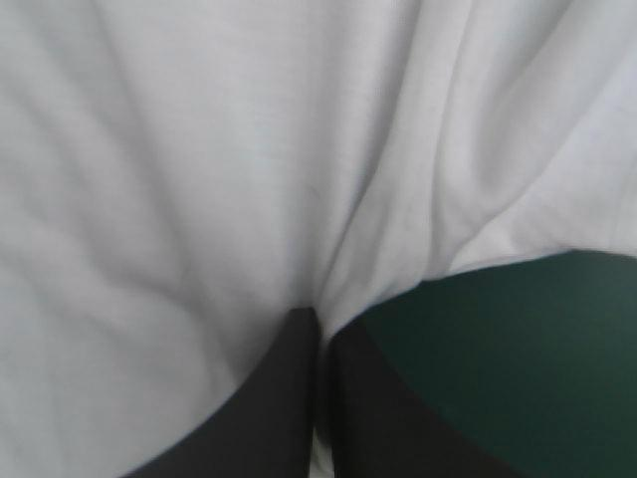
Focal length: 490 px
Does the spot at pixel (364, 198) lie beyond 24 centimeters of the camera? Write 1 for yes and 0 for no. 0
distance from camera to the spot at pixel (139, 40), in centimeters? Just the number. 11.9
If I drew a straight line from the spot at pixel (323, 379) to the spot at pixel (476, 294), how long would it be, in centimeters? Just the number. 4.4
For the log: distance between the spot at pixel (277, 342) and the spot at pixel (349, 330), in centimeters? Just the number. 1.6
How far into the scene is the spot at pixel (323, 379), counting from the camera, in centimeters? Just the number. 11.5
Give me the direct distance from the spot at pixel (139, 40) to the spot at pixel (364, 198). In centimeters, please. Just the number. 6.6
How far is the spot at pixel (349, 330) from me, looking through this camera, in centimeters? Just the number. 10.5
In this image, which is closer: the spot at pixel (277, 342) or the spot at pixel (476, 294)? spot at pixel (277, 342)
